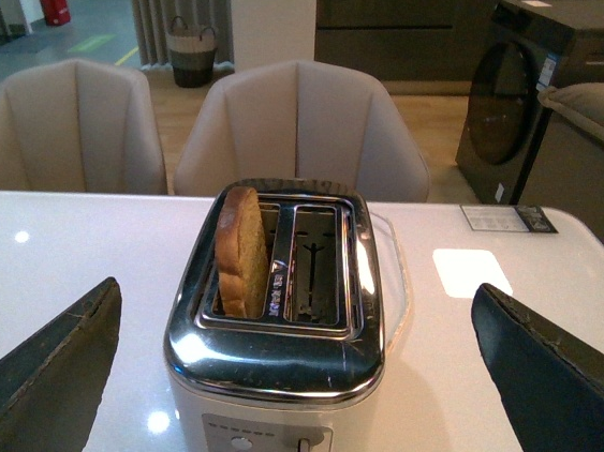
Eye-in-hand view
> What is the fingertip distance to the bread? Measure in centimetres. A rough figure will do.
23 cm
> Approach-axis distance from fingertips to the toaster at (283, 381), please. Measure in centimetres. A rough figure will do.
10 cm
